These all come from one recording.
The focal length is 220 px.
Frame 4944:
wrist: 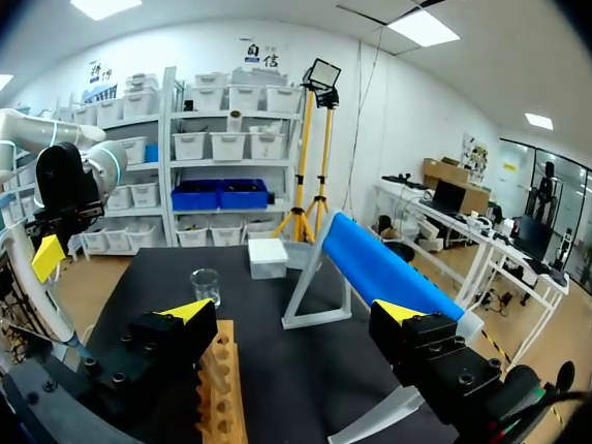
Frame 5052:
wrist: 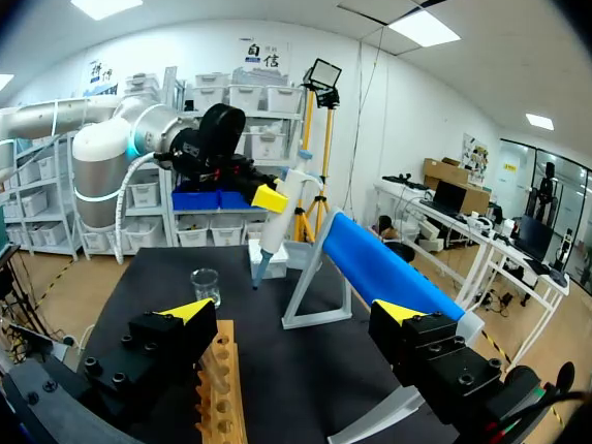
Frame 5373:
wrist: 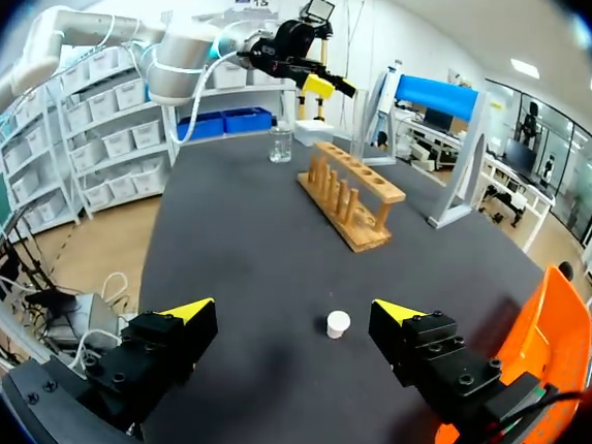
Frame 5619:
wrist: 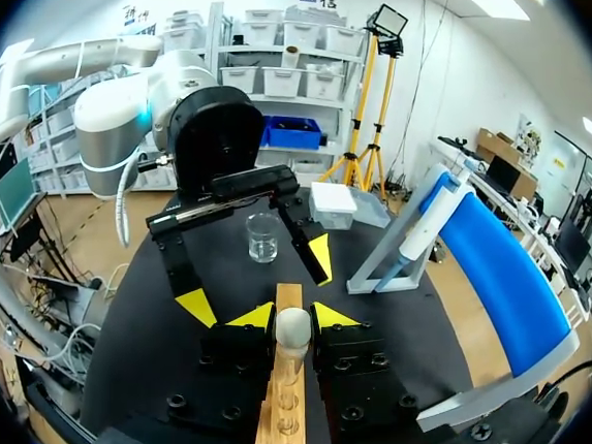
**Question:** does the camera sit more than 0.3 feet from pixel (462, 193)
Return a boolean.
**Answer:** True

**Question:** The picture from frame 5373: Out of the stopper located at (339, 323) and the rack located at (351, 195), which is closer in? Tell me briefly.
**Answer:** The stopper is the nearer one.

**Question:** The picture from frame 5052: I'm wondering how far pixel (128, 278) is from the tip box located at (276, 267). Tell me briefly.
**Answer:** Close to 1.5 feet.

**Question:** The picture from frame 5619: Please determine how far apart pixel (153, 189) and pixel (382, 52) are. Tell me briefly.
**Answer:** About 8.4 feet, straight-line.

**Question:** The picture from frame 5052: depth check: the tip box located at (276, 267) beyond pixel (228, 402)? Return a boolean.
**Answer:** True

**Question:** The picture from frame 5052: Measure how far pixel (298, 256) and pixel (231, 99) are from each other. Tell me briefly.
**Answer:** ~5.0 feet

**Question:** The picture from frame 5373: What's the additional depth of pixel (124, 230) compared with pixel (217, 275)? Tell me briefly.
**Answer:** That's about 4.0 feet.

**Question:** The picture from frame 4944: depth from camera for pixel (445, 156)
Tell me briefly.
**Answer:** 9.6 feet or so.

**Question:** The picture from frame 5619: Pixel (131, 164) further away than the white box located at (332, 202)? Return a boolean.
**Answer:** False

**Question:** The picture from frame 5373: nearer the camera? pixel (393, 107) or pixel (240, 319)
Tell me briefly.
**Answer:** Pixel (240, 319) is closer.

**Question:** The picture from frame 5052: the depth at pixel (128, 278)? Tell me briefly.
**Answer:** Around 1.6 feet.

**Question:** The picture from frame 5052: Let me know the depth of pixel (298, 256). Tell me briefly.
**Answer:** It's roughly 2.3 feet from the lens.

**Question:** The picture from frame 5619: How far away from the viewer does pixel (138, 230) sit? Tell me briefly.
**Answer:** About 5.0 feet from the camera.

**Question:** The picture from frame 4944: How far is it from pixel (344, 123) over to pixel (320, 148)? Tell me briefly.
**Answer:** I'd say 1.4 feet.

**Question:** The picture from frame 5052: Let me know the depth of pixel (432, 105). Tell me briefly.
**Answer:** The camera is 8.3 feet from pixel (432, 105).

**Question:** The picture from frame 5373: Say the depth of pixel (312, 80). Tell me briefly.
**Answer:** It's roughly 0.8 feet from the lens.

